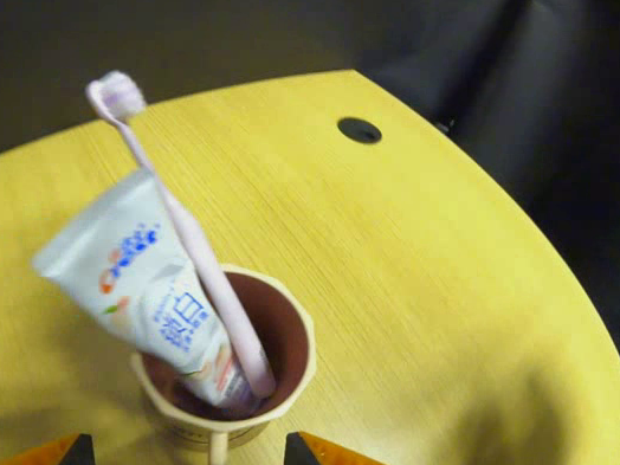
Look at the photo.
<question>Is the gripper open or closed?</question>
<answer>The gripper looks open, with its two tips set well apart at the bottom edge.</answer>
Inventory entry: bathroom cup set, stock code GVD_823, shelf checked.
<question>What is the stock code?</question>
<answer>The stock code is GVD_823.</answer>
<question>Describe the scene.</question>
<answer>A cup with a dark reddish-brown inside and a pale rim stands on a yellowish wooden surface, holding a pale toothbrush and a white tube. The surface has a curved edge and a dark round spot farther back. The background is dark, and orange and black gripper tips show at the bottom.</answer>
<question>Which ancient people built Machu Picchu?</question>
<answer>The Inca</answer>
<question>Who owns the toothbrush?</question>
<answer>I can't tell from the photo who owns it.</answer>
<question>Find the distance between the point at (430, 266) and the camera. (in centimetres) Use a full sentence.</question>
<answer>Relative to the camera, the point at (430, 266) sits at a depth of 33.8 centimetres.</answer>
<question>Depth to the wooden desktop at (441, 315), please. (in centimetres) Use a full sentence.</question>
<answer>Seen from the camera, the wooden desktop at (441, 315) lies at a depth of 30.9 centimetres.</answer>
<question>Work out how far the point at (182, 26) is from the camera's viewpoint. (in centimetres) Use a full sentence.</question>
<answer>In camera coordinates, the point at (182, 26) has a depth of 30.4 centimetres.</answer>
